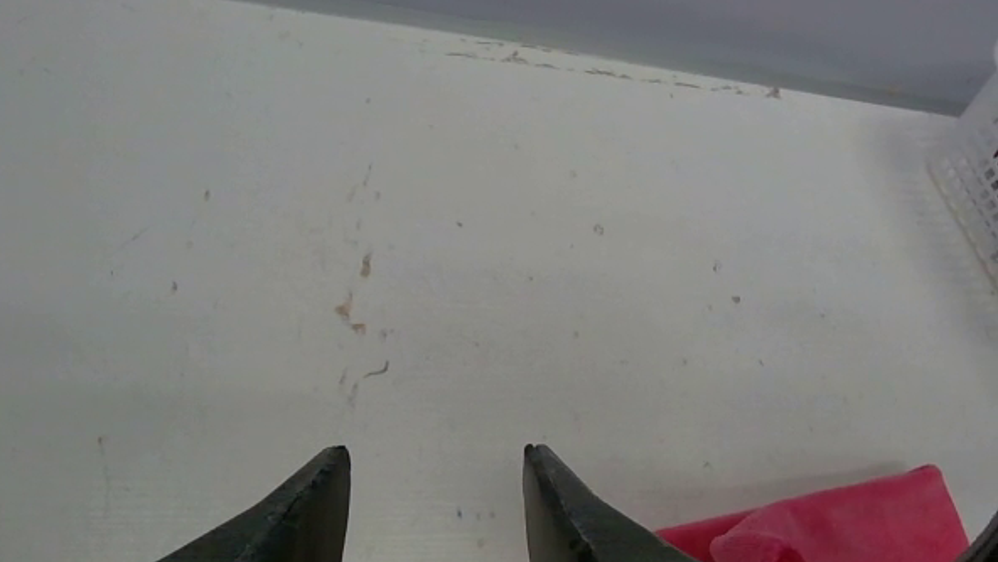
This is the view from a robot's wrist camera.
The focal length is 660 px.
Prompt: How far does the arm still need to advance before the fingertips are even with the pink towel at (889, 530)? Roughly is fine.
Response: The pink towel at (889, 530): 10cm.

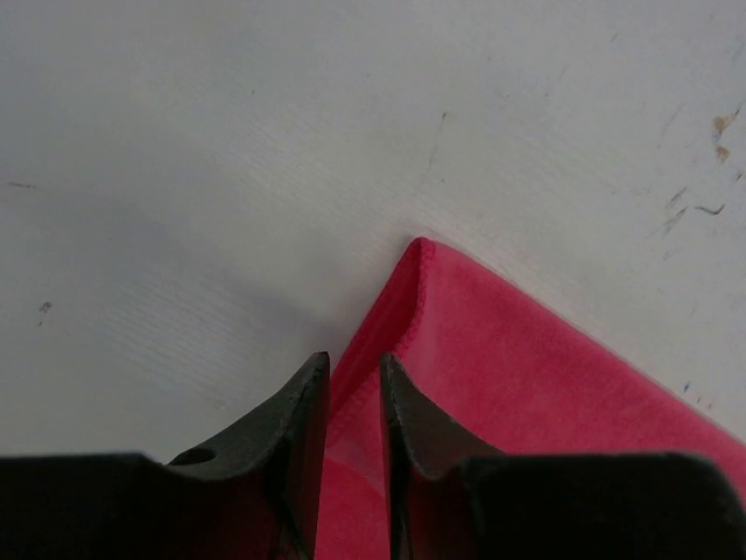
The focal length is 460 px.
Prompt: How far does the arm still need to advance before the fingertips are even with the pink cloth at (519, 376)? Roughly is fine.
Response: The pink cloth at (519, 376): 3cm.

